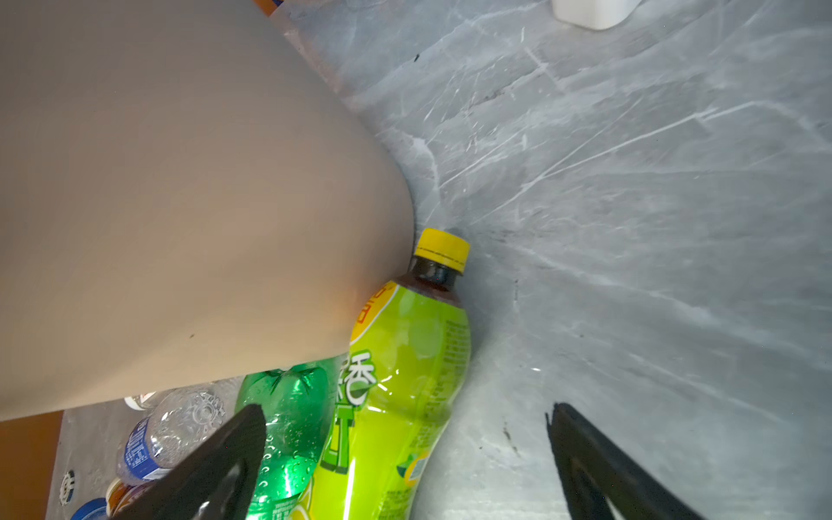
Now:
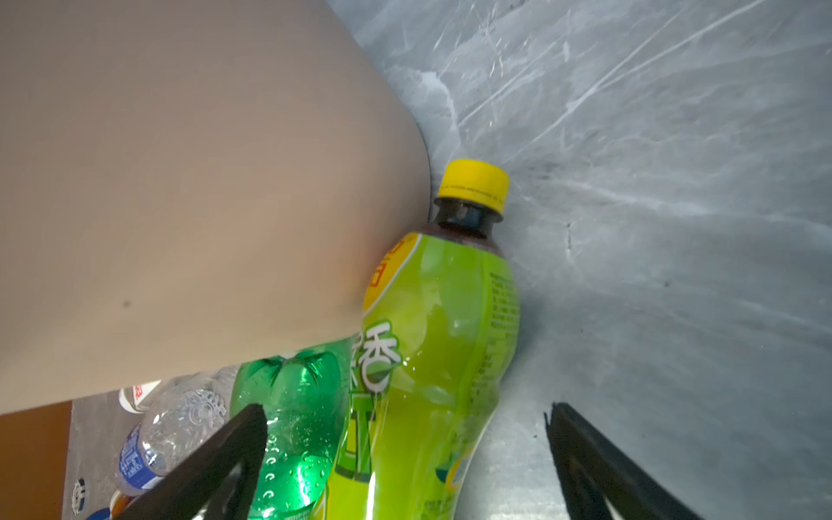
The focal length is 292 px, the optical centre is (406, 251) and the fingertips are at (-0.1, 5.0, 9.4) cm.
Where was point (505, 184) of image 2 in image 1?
[465, 250]
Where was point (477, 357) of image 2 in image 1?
[431, 383]
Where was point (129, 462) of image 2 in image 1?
[135, 454]
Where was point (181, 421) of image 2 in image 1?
[186, 420]
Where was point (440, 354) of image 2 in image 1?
[406, 379]
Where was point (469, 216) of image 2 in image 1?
[437, 274]
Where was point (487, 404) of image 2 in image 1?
[438, 419]
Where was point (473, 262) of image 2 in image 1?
[434, 312]
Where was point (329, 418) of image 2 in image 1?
[317, 424]
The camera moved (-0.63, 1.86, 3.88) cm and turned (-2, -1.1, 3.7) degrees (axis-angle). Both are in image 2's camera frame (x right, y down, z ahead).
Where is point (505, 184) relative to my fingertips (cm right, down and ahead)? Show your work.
Same point in image 1: (465, 250)
Lens distortion: small, but non-square pixels can throw off triangulation
Depth by eye: about 12.7 cm
Right of the camera = (x - centre x) * depth / focal length = (505 - 406) * 12.7 / 292 = 4.3 cm
Down from the camera = (y - centre y) * depth / focal length = (184 - 251) * 12.7 / 292 = -2.9 cm
From the fingertips = (right, down, depth) - fingertips = (4.3, -2.9, 12.7) - (-0.1, 5.0, 9.4) = (4.4, -7.9, 3.3) cm
Between the fingers? no
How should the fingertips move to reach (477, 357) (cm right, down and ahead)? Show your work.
Same point in image 1: (431, 383)
Lens distortion: small
With the camera's turn undone = (431, 383) rotated by (2, 1.1, -3.7) degrees = (444, 369)
Disparity in x = 444 - 477 = -33 px
Pixels from centre = 444 - 406 = 38 px
Depth = (focal length * move right - pixels from centre * move ahead) / disparity = (292 * (-0.63) - 38 * 3.88) / (-33) = (-183.96 - 147.44) / (-33) = -331.4 / (-33) = 10.0 cm
Right of the camera: about 2.4 cm
Down from the camera: about 3.4 cm
From the fingertips = (right, down, depth) - fingertips = (2.4, 3.4, 10.0) - (-0.1, 5.0, 9.4) = (2.5, -1.6, 0.6) cm
Between the fingers? maybe
